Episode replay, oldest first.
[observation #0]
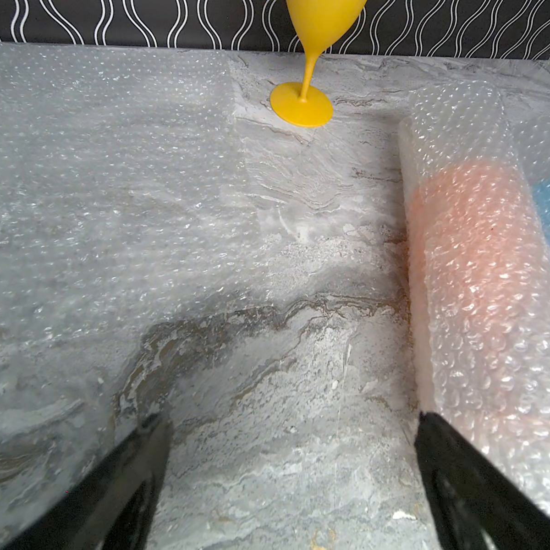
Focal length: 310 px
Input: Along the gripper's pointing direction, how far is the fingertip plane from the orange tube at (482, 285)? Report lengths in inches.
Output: ~4.3 inches
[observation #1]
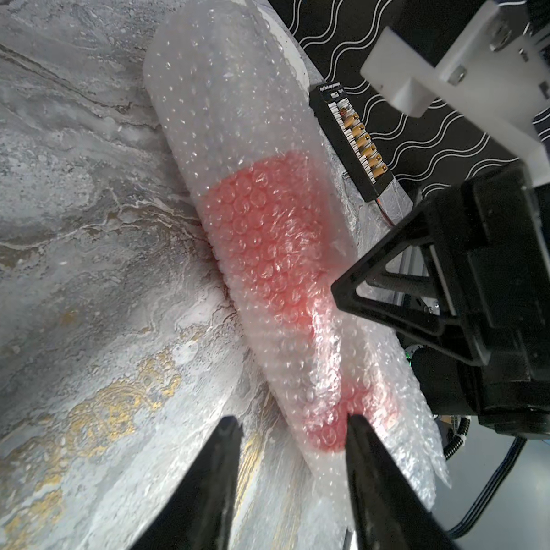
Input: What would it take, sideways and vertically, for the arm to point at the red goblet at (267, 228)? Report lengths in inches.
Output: left: 0.7 inches / up: 1.0 inches
